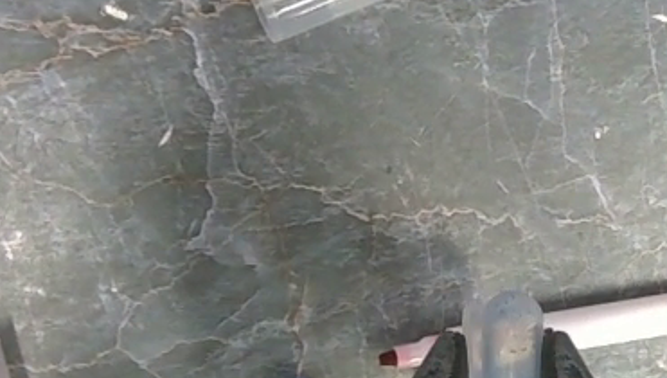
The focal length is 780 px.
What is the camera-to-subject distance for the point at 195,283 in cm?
15.5

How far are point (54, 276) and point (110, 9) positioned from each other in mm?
47

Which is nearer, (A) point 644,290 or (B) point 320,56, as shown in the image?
(B) point 320,56

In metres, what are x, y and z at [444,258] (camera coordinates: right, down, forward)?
(0.024, 0.015, 0.163)

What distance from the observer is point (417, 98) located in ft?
0.515

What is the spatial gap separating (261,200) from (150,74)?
0.029 metres

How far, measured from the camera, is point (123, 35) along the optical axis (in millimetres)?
146

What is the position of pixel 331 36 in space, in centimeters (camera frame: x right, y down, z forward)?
(0.0, -2.8, 15.2)

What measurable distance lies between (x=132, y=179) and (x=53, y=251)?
18mm

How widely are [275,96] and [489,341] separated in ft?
0.198

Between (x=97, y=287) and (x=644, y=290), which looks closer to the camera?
(x=97, y=287)

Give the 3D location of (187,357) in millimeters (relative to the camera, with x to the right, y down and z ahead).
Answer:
(-27, 33, 157)

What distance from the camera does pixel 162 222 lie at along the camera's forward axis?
0.152 m

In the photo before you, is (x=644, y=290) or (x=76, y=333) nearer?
(x=76, y=333)

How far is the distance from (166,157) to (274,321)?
3.7 centimetres

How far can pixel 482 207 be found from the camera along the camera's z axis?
0.163 m

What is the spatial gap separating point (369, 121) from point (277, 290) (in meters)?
0.038

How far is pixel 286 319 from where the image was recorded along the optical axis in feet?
0.522

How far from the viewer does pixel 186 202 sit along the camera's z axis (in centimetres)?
15.2

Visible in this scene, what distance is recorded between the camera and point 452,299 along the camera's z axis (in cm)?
16.5

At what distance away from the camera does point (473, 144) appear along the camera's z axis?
0.161 meters
